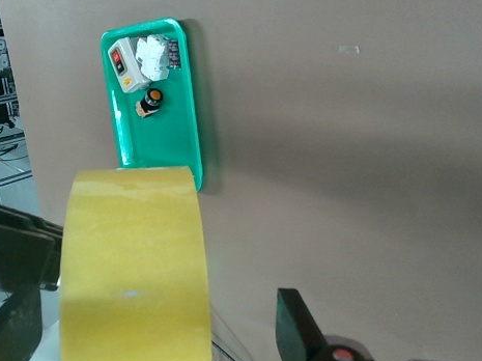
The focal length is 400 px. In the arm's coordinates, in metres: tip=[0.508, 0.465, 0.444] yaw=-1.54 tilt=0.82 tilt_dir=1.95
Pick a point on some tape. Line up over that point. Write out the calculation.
Tape: at (133, 285)
Going straight down, the gripper lands at: (162, 297)
Offset right in the picture: about 0.011 m, after correcting for the viewing angle (in raw pixels, the point is left of the landing spot)
Offset up in the picture: about 0.025 m
Picture right, in the arm's axes = (cos(yaw), sin(yaw)) = (cos(-1.54), sin(-1.54)) = (0.031, -1.000)
Picture up, in the arm's axes = (-sin(yaw), cos(yaw)) = (1.000, 0.031)
Move = offset right * picture right + offset up * picture up = 0.011 * (0.031, -1.000) + 0.025 * (1.000, 0.031) = (0.025, -0.010) m
New position = tip + move = (0.508, 0.465) + (0.025, -0.010) = (0.533, 0.455) m
Length of the move = sqrt(0.025^2 + (-0.010)^2) = 0.027 m
Lined up before moving (within 0.02 m)? 0.027 >= 0.02, so no
